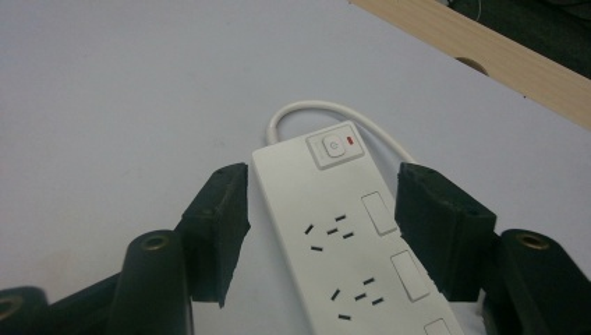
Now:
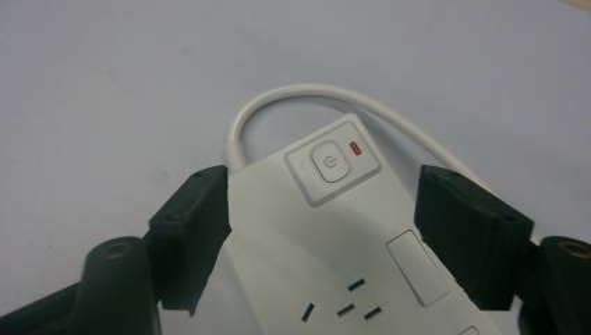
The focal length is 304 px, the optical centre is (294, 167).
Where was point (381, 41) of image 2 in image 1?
[375, 83]
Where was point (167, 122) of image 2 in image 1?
[228, 110]
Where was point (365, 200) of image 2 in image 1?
[352, 170]
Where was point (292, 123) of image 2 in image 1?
[310, 124]
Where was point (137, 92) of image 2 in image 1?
[209, 89]
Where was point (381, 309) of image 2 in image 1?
[353, 232]
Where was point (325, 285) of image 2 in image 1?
[321, 214]
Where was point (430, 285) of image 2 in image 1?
[384, 222]
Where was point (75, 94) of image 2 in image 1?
[167, 83]
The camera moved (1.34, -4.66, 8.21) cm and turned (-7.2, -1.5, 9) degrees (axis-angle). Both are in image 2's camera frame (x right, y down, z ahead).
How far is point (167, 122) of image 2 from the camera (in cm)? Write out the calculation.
In image 1: (228, 110)
Lens distortion: small
Without the rotation = (228, 110) rotated by (7.2, 1.5, -9) degrees = (223, 81)
Shift in x = 223 − 167 = 56 px
Pixels from centre = 223 − 294 = -71 px
Depth = (focal length × move right − pixels from centre × move ahead) / shift = (304 × 1.34 − (-71) × 8.21) / 56 = (407.36 − (-582.91)) / 56 = 990.27 / 56 = 17.7 cm
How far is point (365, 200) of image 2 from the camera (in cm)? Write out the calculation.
In image 1: (352, 170)
Lens distortion: small
Without the rotation = (352, 170) rotated by (7.2, 1.5, -9) degrees = (358, 122)
Shift in y = 122 − 200 = -78 px
Pixels from centre = 122 − 167 = -45 px
Depth = (focal length × move down − pixels from centre × move ahead) / shift = (304 × (-4.66) − (-45) × 8.21) / (-78) = (-1416.64 − (-369.45)) / (-78) = -1047.19 / (-78) = 13.4 cm
